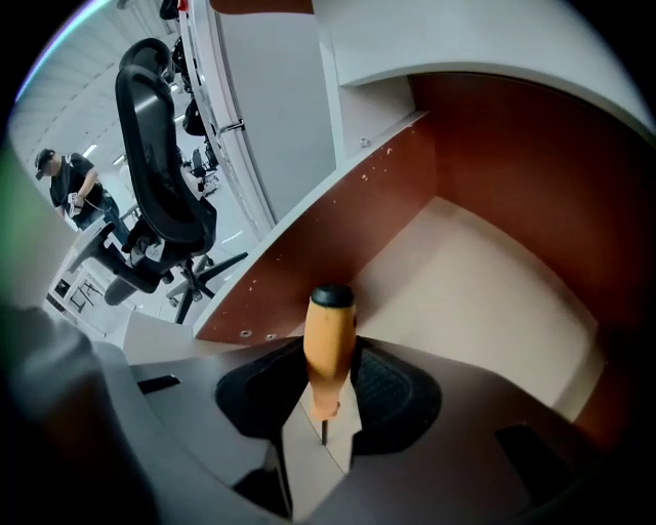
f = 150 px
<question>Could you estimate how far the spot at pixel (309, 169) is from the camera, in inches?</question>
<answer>18.2 in</answer>
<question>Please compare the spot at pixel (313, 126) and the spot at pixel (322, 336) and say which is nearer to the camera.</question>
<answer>the spot at pixel (322, 336)</answer>
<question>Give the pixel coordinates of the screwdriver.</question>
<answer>(330, 342)</answer>
